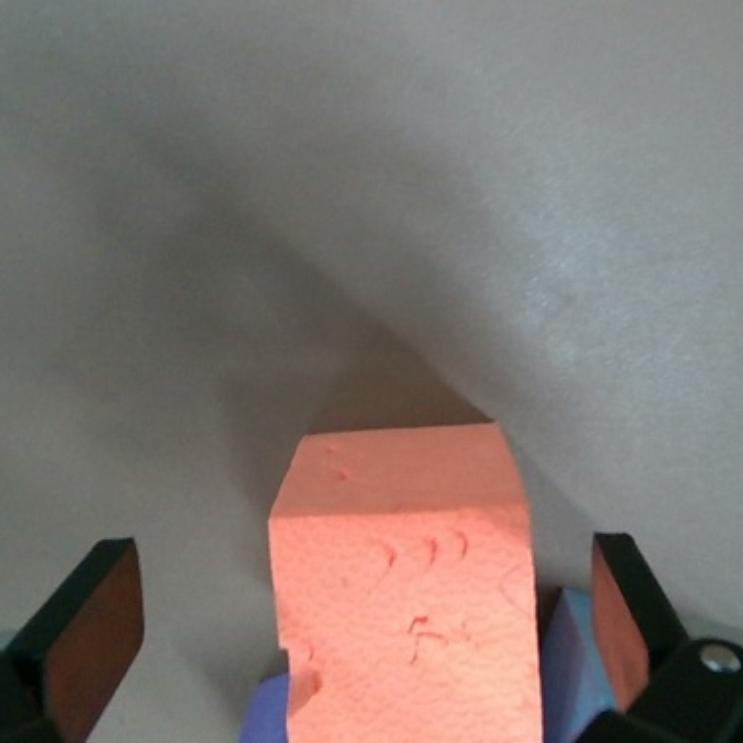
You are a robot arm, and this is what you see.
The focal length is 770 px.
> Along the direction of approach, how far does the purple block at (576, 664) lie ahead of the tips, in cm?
Roughly 3.0 centimetres ahead of the tips.
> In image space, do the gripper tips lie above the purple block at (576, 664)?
Yes.
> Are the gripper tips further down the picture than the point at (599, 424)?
Yes.
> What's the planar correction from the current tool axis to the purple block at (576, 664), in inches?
Shift 2.1 inches right and 1.9 inches down.
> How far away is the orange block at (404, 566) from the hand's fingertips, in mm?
Around 11 millimetres to the orange block at (404, 566).
